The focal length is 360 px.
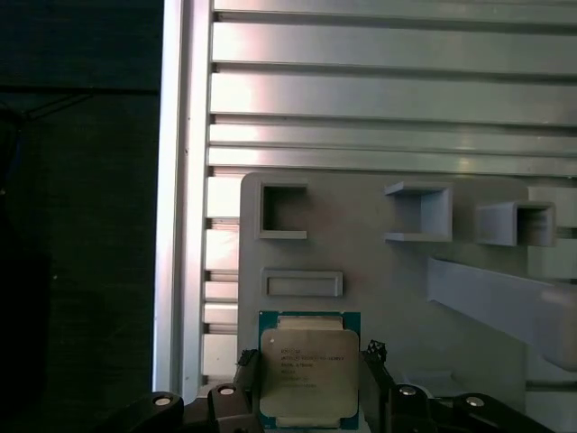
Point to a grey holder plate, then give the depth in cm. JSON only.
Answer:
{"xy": [379, 289], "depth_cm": 26.6}

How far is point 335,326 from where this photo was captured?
15.2cm

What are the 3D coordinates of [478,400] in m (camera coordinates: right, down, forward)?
(0.054, 0.051, 0.100)

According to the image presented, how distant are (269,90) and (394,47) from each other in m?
0.10

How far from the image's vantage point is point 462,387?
26.6cm

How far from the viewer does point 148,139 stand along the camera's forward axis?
1.10 metres

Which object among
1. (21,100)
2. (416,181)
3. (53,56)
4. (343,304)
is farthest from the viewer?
(53,56)

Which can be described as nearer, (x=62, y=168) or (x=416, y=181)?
(x=416, y=181)

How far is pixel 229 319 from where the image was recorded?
0.27 m

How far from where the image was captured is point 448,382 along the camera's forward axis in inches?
10.14

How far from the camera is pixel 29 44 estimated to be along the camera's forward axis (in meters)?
1.10

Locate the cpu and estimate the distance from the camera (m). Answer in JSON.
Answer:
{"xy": [309, 368], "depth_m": 0.145}

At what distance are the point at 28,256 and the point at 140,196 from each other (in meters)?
0.37

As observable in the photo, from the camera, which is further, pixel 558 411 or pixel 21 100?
pixel 21 100

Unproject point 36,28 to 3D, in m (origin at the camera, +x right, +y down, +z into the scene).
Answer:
(-0.785, -0.604, 1.106)

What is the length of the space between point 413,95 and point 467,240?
118mm

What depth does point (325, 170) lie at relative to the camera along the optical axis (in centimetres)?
27.4

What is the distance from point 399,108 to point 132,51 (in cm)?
109.4

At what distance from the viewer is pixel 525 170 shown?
0.27m
